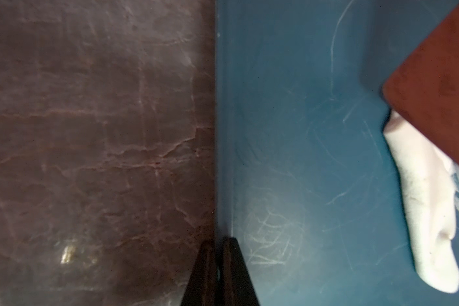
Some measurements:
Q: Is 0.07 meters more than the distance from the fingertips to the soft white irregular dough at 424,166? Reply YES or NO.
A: NO.
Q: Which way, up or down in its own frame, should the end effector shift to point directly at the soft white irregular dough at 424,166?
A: Up.
